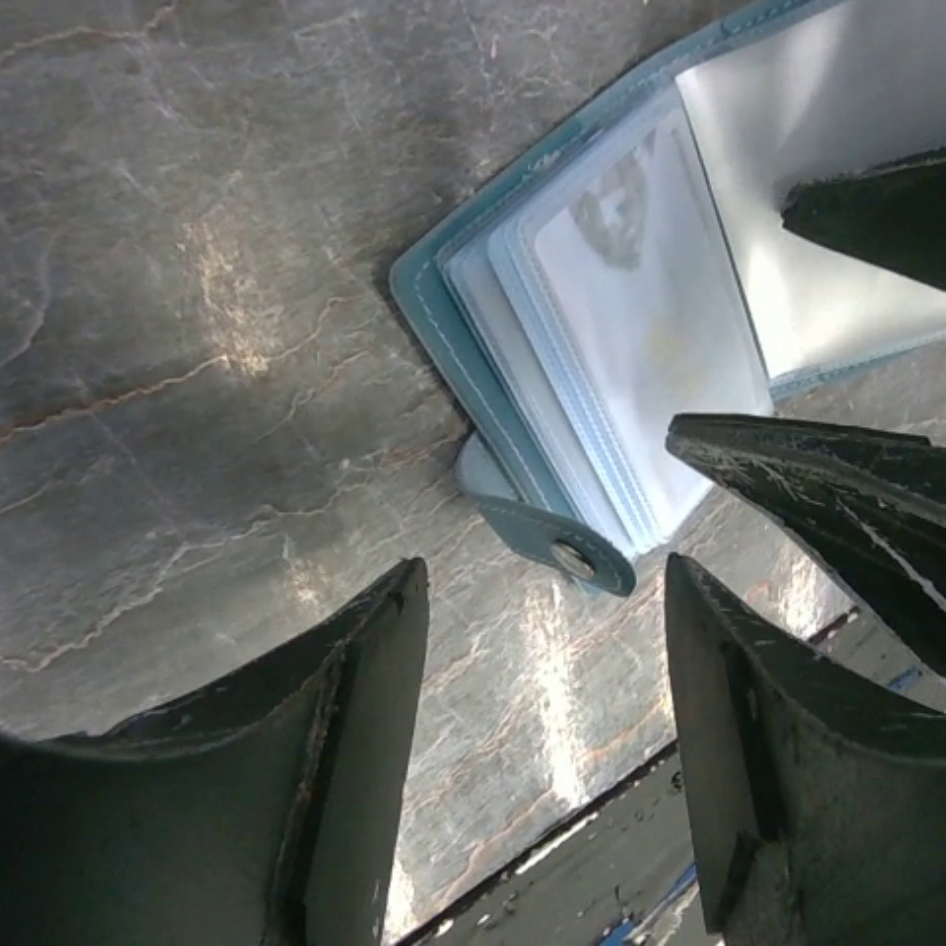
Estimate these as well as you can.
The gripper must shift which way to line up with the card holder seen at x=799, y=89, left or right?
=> right
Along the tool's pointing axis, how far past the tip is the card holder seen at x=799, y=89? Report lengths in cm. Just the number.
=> 10.1
